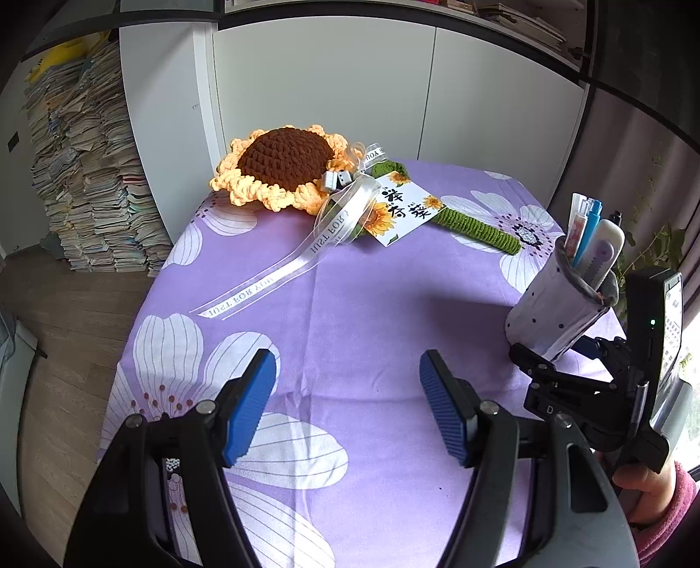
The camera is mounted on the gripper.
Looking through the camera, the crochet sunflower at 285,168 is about 30.1 cm away.
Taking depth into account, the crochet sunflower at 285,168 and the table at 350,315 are 20.0 cm apart.
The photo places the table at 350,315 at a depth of 23.4 cm.
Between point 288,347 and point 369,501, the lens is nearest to point 369,501.
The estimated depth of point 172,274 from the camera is 25.4 cm.
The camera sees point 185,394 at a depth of 17.1 cm.
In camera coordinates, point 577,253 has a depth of 14.7 cm.
